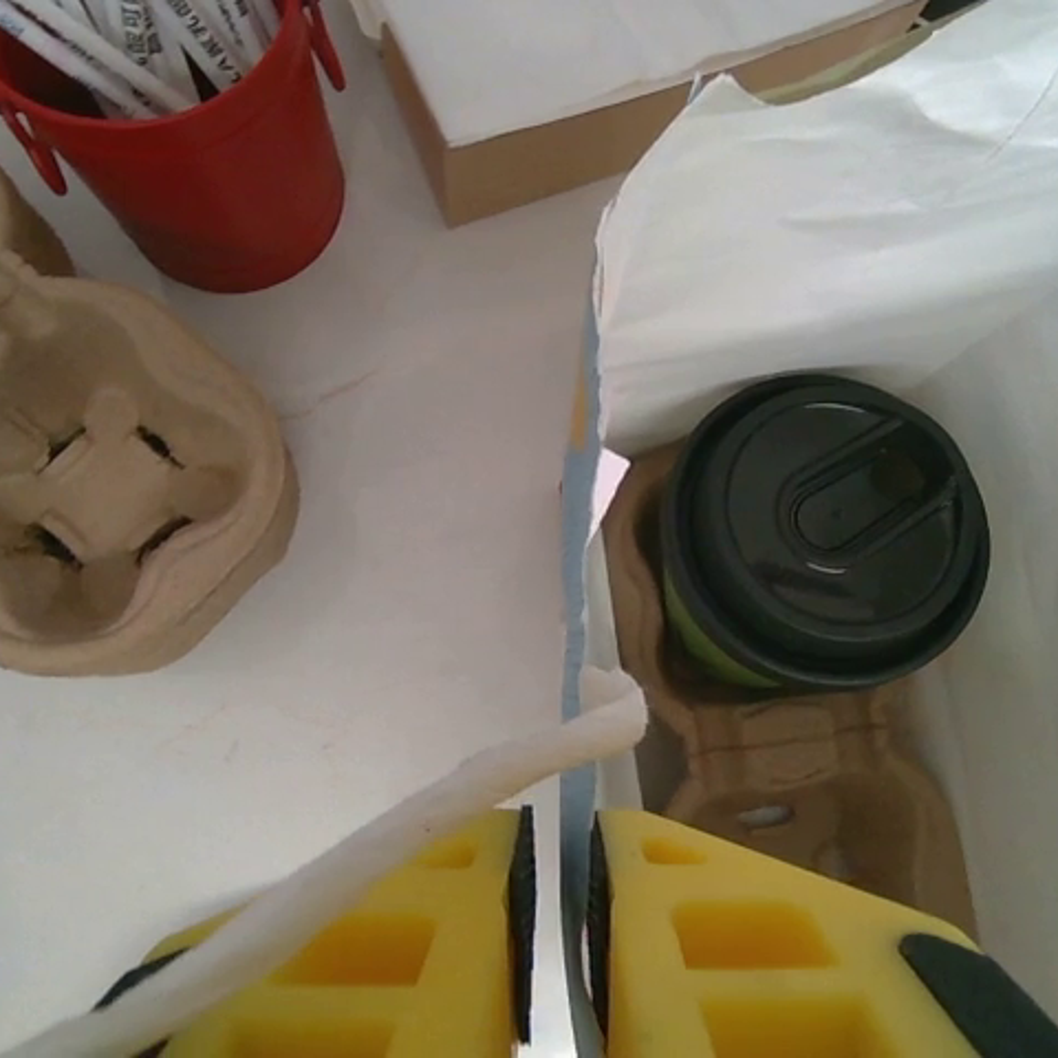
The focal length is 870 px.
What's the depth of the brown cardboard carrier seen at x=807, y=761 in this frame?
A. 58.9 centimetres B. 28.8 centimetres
B
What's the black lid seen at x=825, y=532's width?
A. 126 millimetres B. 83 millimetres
B
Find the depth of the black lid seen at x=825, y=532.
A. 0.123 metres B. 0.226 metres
B
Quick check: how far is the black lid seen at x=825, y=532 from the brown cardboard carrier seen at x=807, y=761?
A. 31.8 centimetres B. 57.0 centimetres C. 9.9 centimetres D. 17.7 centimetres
C
